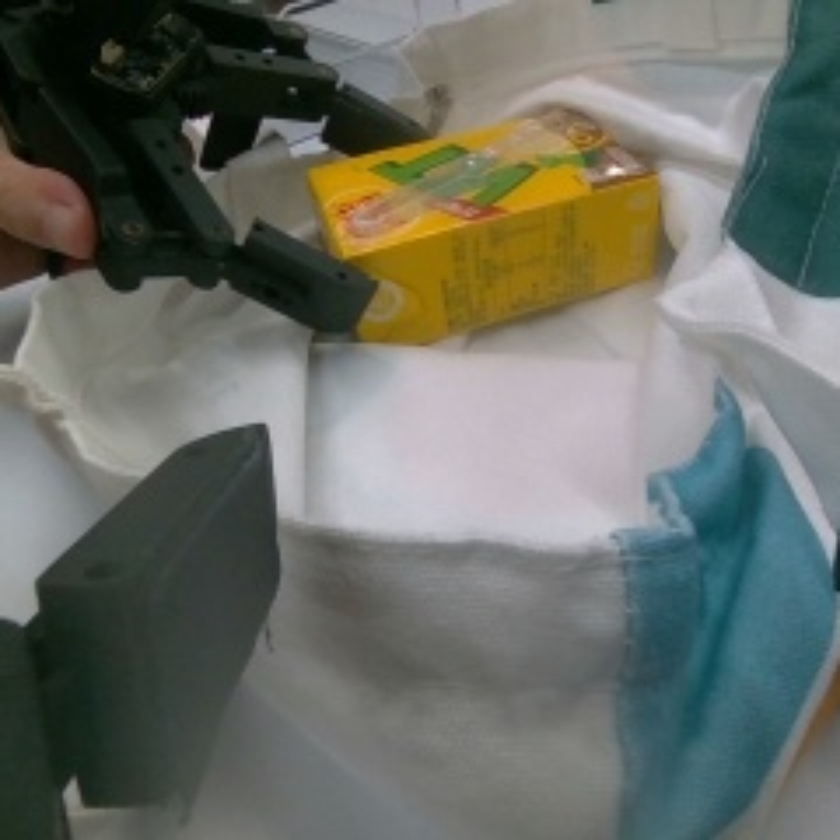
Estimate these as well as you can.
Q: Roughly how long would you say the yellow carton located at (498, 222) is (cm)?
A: 10.5 cm
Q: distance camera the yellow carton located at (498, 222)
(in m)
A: 0.238 m
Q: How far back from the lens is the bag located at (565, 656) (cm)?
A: 10.7 cm
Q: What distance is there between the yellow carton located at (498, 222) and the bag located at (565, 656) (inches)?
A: 6.4 in
